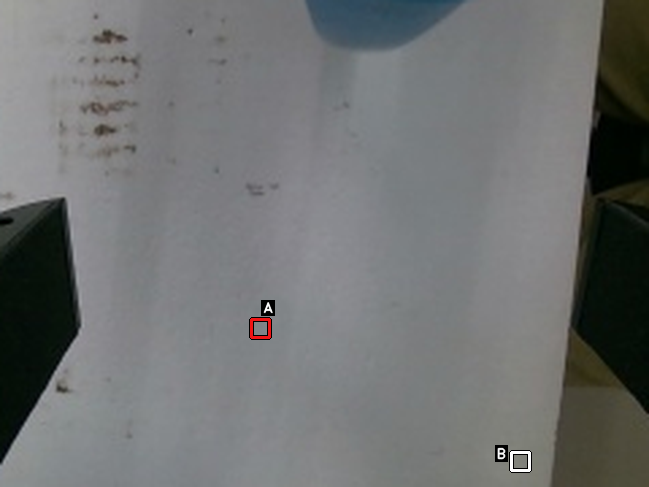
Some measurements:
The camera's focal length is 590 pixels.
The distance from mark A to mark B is 0.152 meters.
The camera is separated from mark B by 0.319 meters.
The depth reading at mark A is 0.299 meters.
